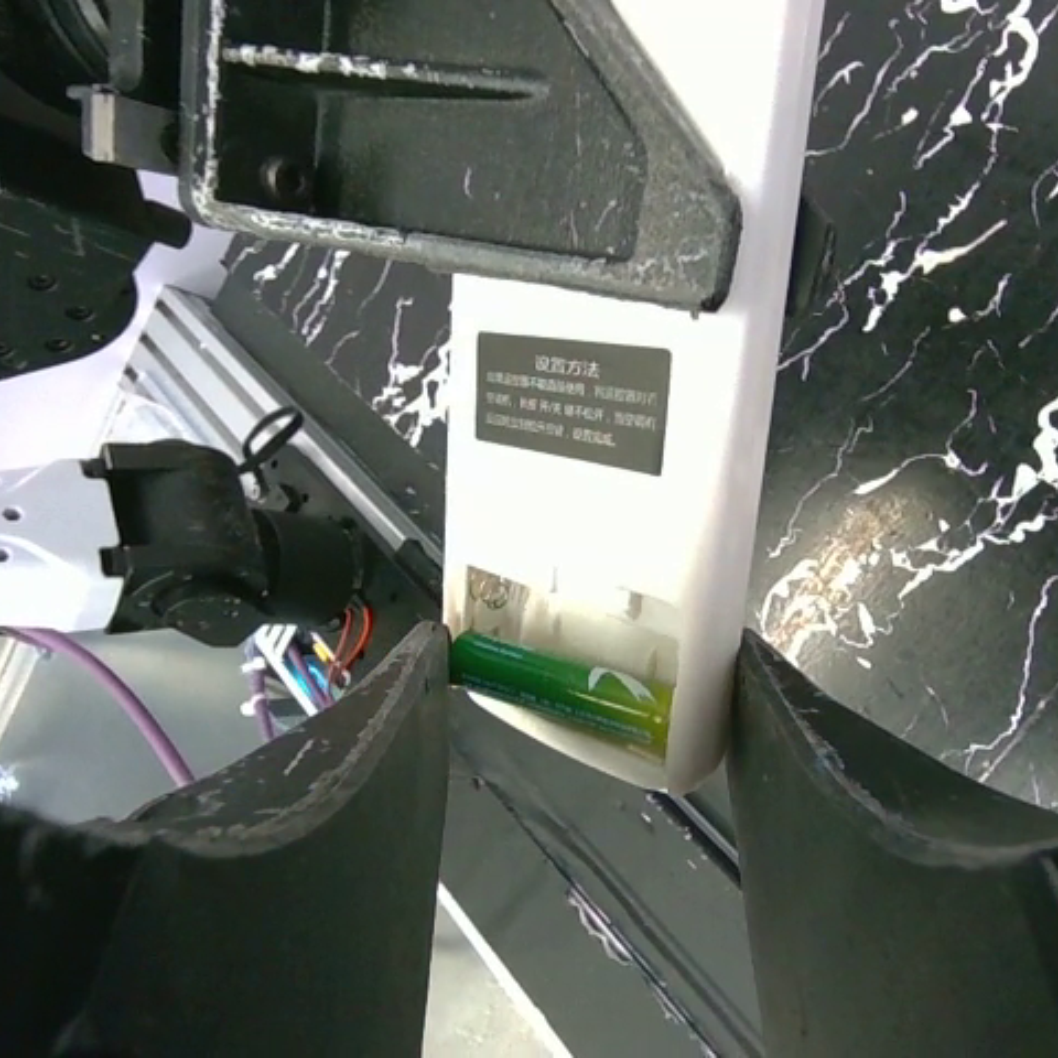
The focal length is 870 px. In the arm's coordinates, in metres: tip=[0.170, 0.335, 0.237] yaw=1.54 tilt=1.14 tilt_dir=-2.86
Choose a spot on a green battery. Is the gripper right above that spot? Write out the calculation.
Green battery: pixel (609, 704)
Going straight down, the gripper lands at: (595, 650)
Offset right in the picture ≈ 0.012 m
Offset up in the picture ≈ -0.009 m
Picture right, in the arm's axes = (cos(yaw), sin(yaw)) = (cos(1.54), sin(1.54)) = (0.031, 1.000)
Picture up, in the arm's axes = (-sin(yaw), cos(yaw)) = (-1.000, 0.031)
Move = offset right × picture right + offset up × picture up = 0.012 × (0.031, 1.000) + (-0.009) × (-1.000, 0.031) = (0.009, 0.012) m
Target = tip + move = (0.170, 0.335) + (0.009, 0.012) = (0.179, 0.347) m
Length of the move = √(0.009² + 0.012²) = 0.015 m
Lined up (within 0.02 m)? 0.015 < 0.02, so yes
